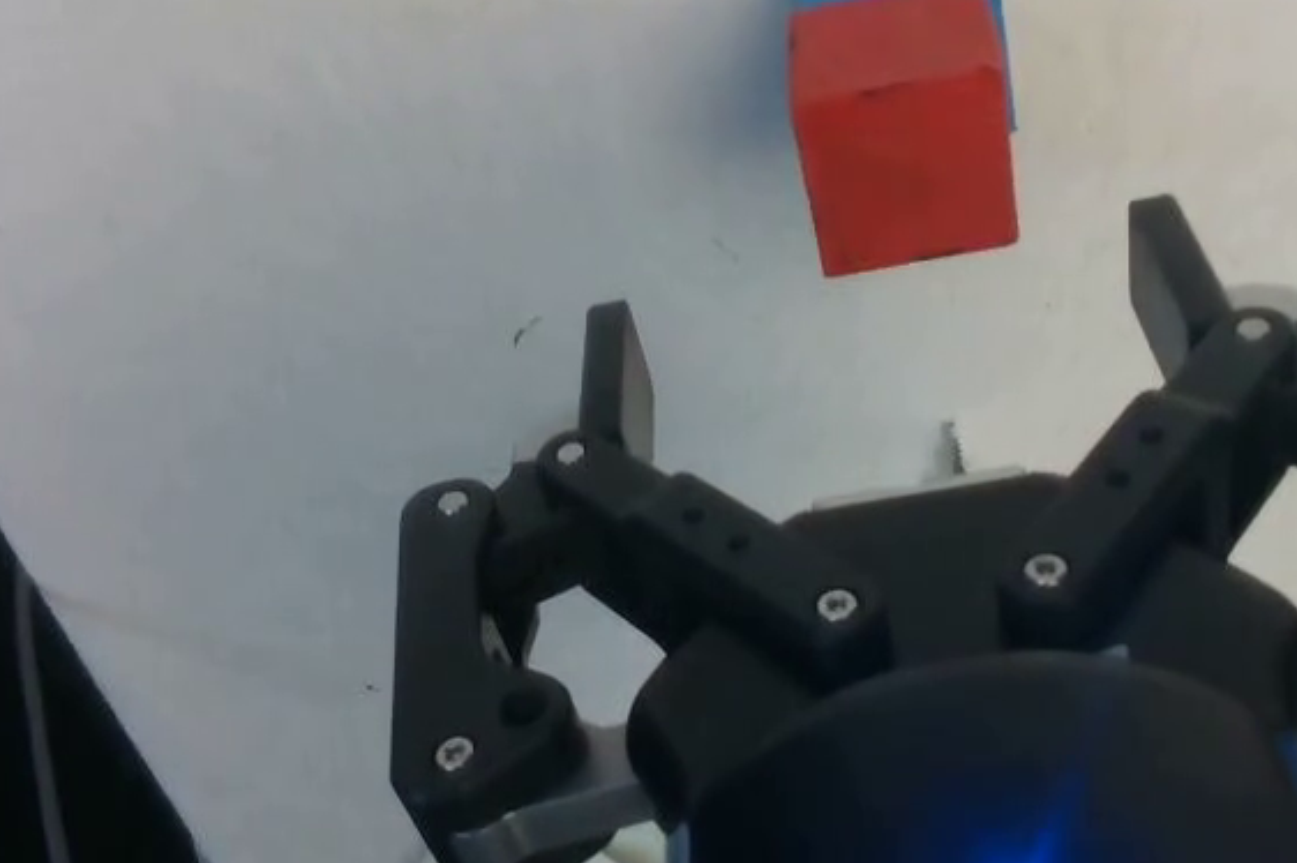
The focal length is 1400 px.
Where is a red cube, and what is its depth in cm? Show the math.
Location: (898, 95)
Opposite edges: (799, 144), (1006, 106)
Apparent size = √((1006 - 799)² + (144 - 106)²) = 210 px
Actual size ≈ 4.7 cm
Distance from the camera = focal length × actual size / apparent size = 1400 × 4.7 / 210 = 31.3 cm
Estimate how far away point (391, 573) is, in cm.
57.4
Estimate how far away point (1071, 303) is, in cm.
47.5
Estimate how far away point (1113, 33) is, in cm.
41.2
